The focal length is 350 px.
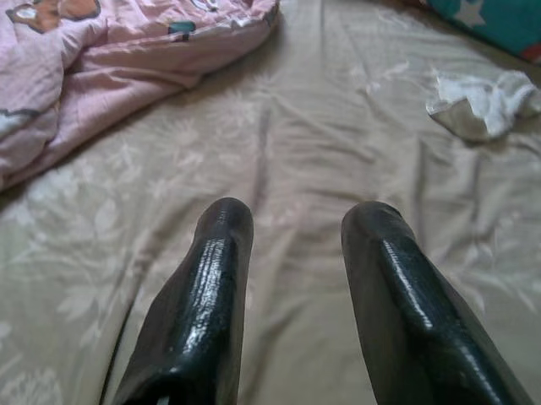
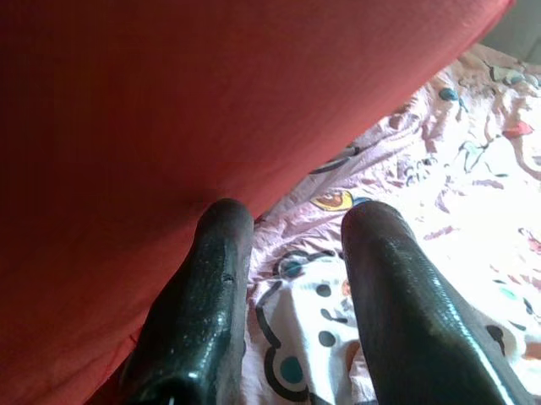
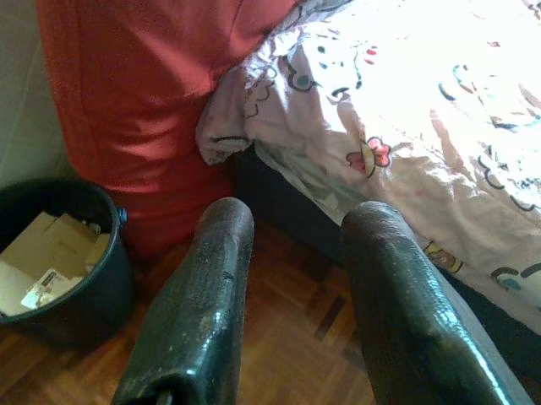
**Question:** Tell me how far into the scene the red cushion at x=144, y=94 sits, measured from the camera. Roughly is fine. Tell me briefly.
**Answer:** Somewhere near 566 millimetres.

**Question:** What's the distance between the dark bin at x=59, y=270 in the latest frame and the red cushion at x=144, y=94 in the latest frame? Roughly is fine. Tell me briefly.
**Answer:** Just about 419 millimetres.

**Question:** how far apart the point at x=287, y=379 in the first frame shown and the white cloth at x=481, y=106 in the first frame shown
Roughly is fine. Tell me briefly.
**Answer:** Looks like 516 millimetres.

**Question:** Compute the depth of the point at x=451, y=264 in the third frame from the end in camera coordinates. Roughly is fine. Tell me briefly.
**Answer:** Its depth is about 393 millimetres.

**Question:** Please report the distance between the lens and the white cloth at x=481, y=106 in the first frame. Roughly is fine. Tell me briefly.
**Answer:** Roughly 549 millimetres.

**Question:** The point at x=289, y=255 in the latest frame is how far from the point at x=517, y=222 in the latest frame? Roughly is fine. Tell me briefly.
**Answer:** Roughly 525 millimetres.

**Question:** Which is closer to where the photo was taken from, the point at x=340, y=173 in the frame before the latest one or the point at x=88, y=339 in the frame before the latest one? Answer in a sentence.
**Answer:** It's the point at x=88, y=339 in the frame before the latest one.

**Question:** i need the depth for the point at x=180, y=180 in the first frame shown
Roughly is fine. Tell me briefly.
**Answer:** I'd say 456 millimetres.

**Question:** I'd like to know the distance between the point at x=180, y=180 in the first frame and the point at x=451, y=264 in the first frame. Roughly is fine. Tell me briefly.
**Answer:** About 350 millimetres, straight-line.

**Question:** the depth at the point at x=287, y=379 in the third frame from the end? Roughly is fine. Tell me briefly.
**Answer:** It's about 314 millimetres away.

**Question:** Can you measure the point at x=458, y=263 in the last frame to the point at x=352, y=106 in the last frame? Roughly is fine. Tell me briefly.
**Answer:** approx 359 millimetres

